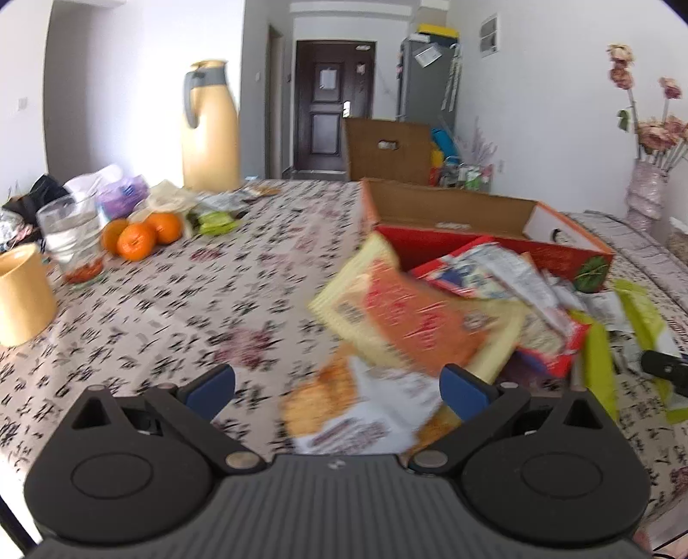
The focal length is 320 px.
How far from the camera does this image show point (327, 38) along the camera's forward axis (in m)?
3.637

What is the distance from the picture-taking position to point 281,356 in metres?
0.240

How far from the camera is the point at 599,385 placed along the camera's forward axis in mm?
170

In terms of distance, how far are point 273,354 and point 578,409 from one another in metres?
0.209

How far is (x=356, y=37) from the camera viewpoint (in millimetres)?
3610

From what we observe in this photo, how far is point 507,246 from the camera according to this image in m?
0.296

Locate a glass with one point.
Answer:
[71,237]

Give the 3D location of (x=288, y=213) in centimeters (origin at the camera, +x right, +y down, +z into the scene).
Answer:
(-8.4, -12.7, 53.8)

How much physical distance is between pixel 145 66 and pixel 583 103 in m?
3.358

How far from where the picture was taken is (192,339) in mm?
247

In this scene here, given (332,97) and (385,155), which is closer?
(385,155)

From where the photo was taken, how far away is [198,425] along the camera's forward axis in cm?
6.9

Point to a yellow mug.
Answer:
[22, 297]

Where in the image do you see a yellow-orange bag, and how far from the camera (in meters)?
[413,318], 0.227 meters

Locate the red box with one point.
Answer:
(495,232)

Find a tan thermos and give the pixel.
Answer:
[211,129]

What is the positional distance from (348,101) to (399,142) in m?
3.649

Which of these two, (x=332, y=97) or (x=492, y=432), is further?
(x=332, y=97)

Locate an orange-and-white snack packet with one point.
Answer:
(366,409)

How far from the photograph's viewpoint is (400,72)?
2.631m

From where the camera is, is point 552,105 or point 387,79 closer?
point 552,105

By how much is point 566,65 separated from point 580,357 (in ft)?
5.148

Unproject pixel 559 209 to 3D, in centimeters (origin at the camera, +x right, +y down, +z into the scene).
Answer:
(102.6, -36.3, 120.4)
